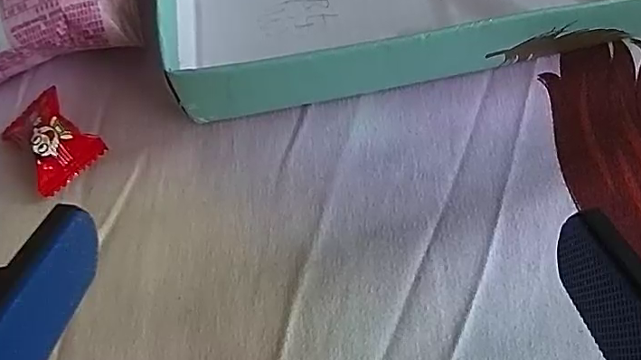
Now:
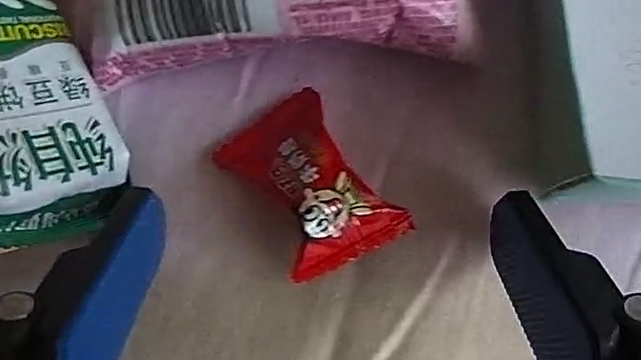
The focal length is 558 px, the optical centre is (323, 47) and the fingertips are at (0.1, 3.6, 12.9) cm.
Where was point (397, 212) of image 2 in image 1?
[93, 138]
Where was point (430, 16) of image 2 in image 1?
[83, 17]
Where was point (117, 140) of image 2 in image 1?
out of view
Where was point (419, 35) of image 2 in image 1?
[82, 31]
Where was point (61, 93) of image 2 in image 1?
out of view
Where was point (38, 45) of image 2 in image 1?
out of view
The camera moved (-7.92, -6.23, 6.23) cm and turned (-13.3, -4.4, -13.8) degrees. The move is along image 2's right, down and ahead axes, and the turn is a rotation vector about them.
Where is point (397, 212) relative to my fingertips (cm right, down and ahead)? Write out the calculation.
Match in image 1: (93, 138)
Lens distortion: too large to triangulate
Estimated depth: about 11.3 cm
Right of the camera: about 1.6 cm
Down from the camera: about 3.5 cm
Offset = (right, down, depth) - fingertips = (1.6, 3.5, 11.3) - (0.1, 3.6, 12.9) = (1.5, -0.1, -1.6) cm
Between the fingers? yes
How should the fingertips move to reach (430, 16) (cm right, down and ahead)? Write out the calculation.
Match in image 1: (83, 17)
Lens distortion: too large to triangulate
Estimated depth: about 11.2 cm
Right of the camera = (x - centre x) * depth / focal length = (430 - 323) * 11.2 / 558 = 2.1 cm
Down from the camera = (y - centre y) * depth / focal length = (16 - 47) * 11.2 / 558 = -0.6 cm
Offset = (right, down, depth) - fingertips = (2.1, -0.6, 11.2) - (0.1, 3.6, 12.9) = (2.0, -4.2, -1.7) cm
Between the fingers? no
